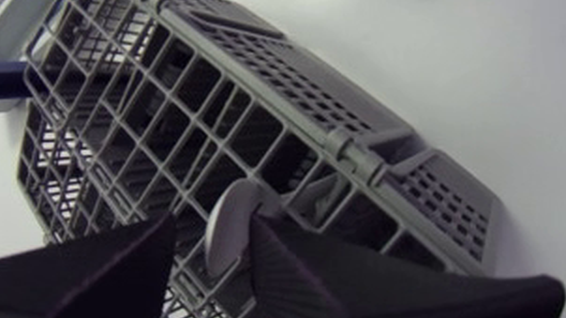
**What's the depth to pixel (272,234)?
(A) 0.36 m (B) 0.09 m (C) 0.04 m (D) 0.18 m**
B

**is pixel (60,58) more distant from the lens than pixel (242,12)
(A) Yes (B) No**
B

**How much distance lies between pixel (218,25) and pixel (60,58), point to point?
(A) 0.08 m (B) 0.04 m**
A

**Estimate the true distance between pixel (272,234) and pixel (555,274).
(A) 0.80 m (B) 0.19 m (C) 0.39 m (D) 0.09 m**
B

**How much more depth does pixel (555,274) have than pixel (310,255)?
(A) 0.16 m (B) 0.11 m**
B

